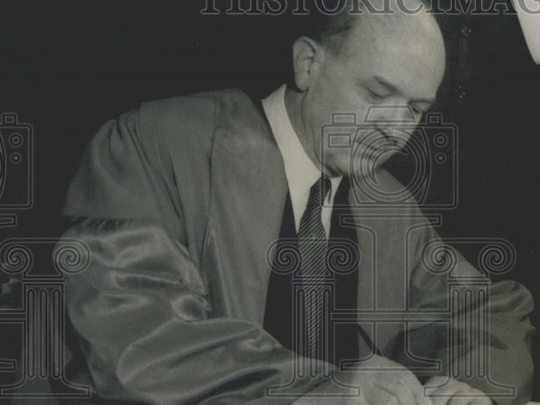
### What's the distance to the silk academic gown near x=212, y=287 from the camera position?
approx. 6.9 feet

